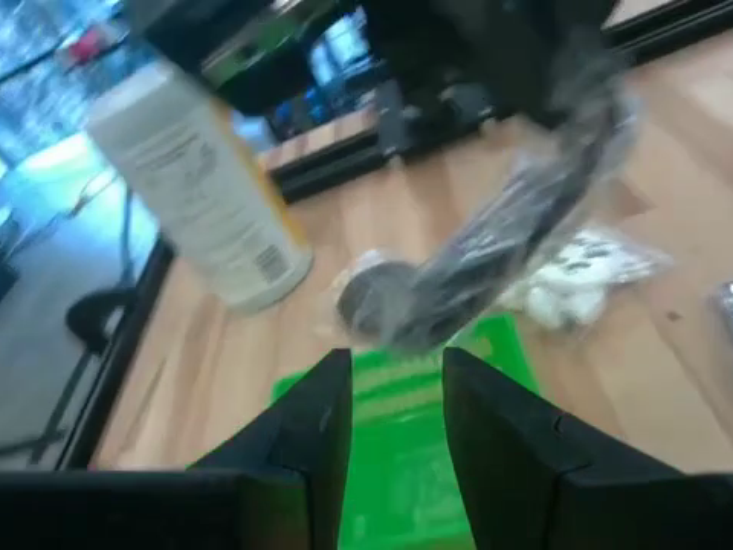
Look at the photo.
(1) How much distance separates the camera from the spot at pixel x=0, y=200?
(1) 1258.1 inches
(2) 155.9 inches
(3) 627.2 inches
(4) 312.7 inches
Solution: (2) 155.9 inches
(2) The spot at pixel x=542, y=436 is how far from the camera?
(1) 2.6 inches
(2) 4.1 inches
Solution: (1) 2.6 inches
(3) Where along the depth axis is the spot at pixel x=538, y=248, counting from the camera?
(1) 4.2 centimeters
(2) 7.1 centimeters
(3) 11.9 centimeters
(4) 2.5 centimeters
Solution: (3) 11.9 centimeters
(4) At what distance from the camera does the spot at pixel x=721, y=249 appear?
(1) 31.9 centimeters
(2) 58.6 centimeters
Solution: (1) 31.9 centimeters
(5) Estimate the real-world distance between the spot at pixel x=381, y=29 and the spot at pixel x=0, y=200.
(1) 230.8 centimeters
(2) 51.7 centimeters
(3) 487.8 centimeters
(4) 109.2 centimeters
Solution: (3) 487.8 centimeters
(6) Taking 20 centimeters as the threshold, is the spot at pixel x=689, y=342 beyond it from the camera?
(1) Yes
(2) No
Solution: (1) Yes
